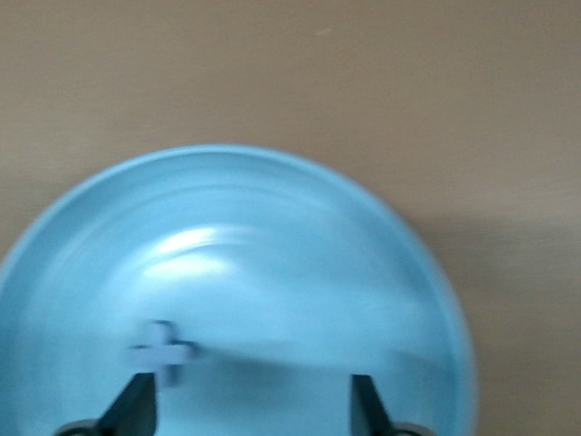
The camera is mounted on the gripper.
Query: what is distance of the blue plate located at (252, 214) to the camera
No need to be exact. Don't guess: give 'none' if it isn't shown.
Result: 19 cm
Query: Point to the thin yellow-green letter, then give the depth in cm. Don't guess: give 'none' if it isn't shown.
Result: none
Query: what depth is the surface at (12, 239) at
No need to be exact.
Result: 19 cm
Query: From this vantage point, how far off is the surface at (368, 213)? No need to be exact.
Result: 18 cm
